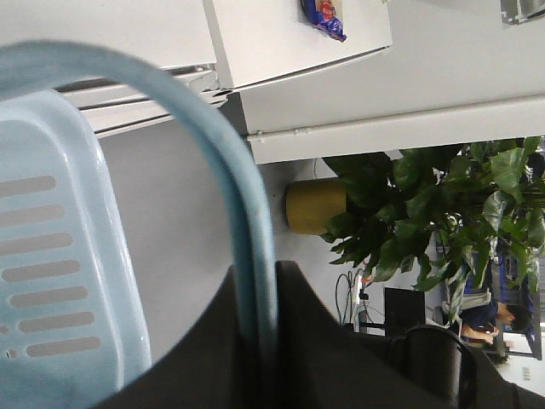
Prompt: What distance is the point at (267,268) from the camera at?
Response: Looks like 10 cm.

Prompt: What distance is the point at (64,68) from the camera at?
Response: Looks like 11 cm.

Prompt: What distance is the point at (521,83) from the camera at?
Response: Looks like 108 cm.

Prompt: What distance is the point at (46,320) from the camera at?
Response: Looks like 27 cm.

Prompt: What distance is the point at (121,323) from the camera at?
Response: Looks like 26 cm.

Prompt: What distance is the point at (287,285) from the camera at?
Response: Looks like 10 cm.

